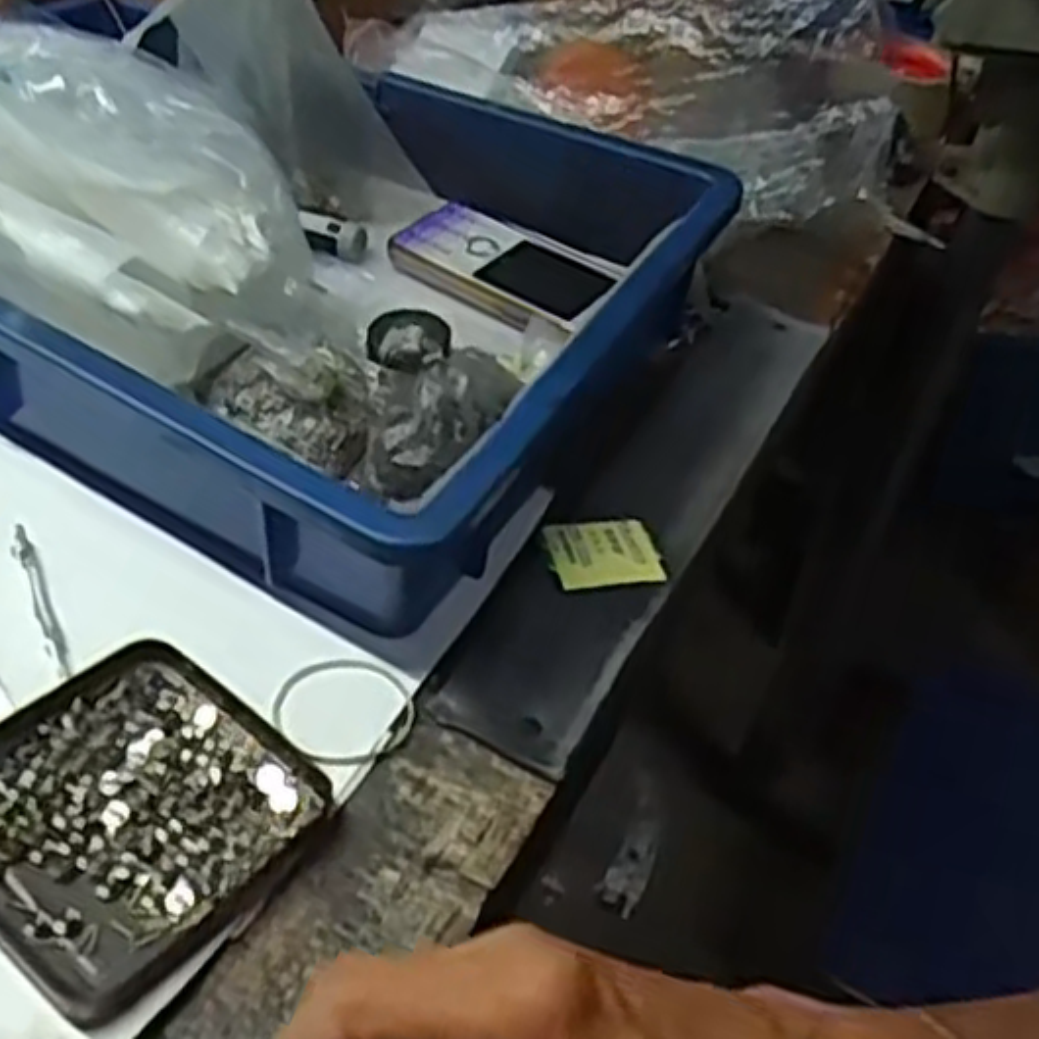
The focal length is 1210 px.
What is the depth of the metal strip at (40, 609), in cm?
43.2
